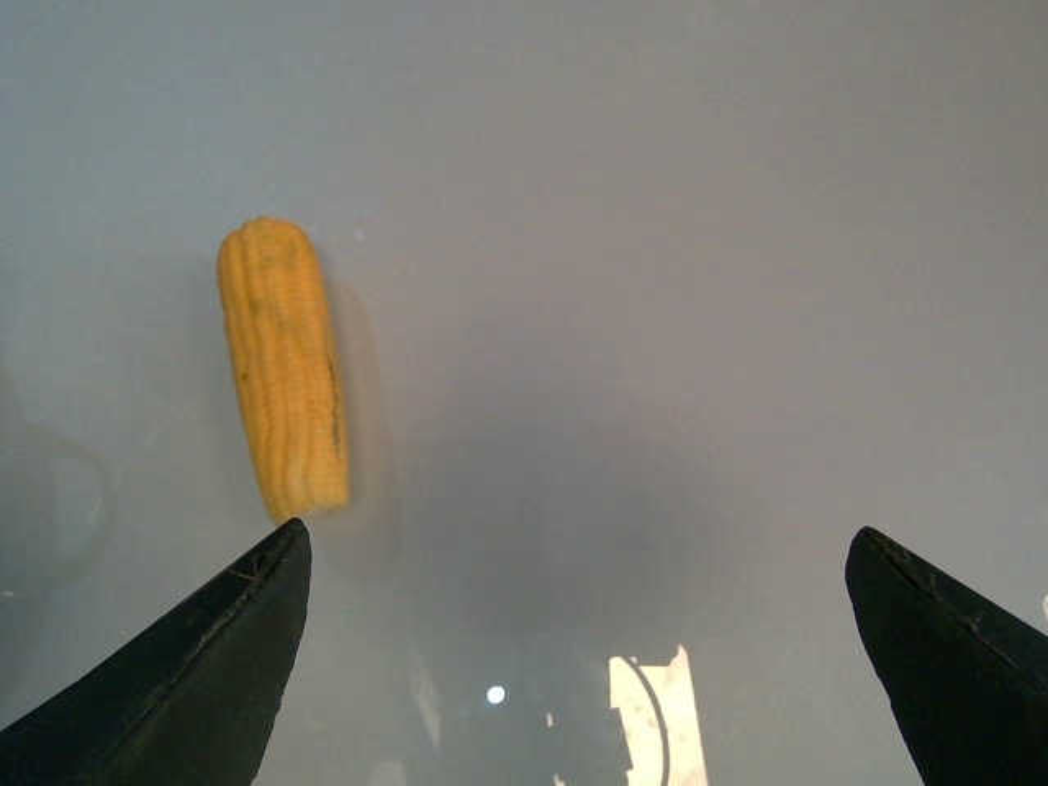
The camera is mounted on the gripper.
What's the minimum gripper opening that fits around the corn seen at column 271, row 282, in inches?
My estimate is 1.8 inches.
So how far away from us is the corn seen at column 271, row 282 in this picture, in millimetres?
288 millimetres from the camera.
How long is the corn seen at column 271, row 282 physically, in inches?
My estimate is 5.4 inches.
